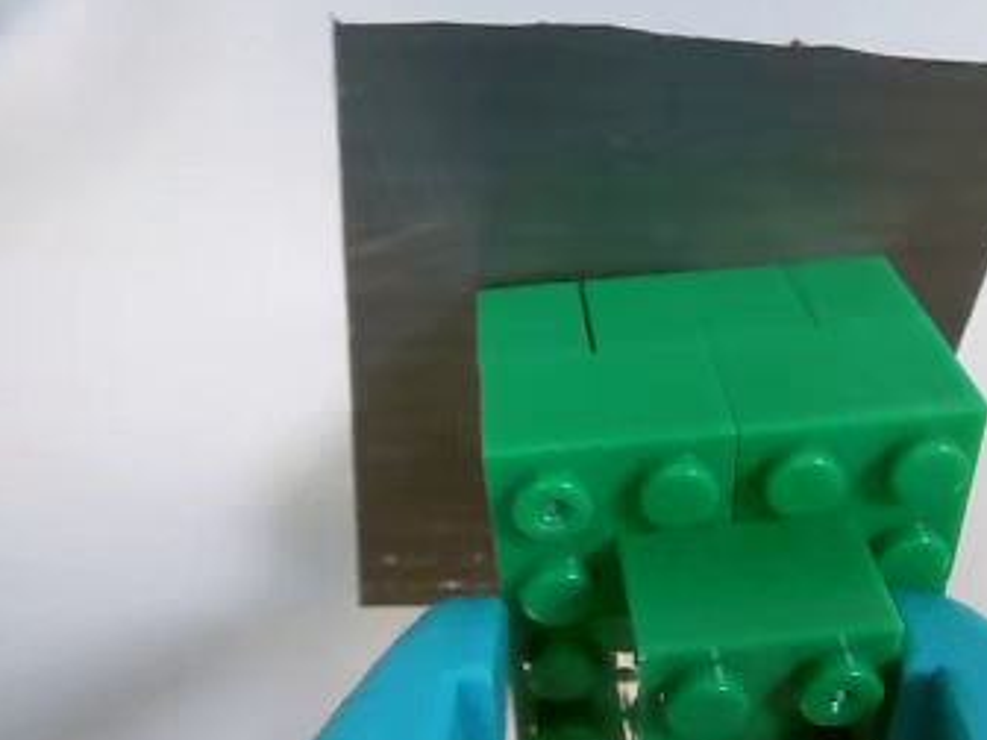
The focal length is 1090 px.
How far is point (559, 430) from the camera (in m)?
0.06
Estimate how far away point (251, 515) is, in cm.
9.0
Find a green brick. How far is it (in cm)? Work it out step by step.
Location: (768, 621)
Edges: (640, 673), (898, 655)
Span in pixels = sqrt((898 - 640)^2 + (673 - 655)^2) = 259 px
True span: about 1.5 cm
Depth = focal length * true span / span in pixels = 1090 * 1.5 / 259 = 6.3 cm
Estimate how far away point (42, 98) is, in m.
0.07
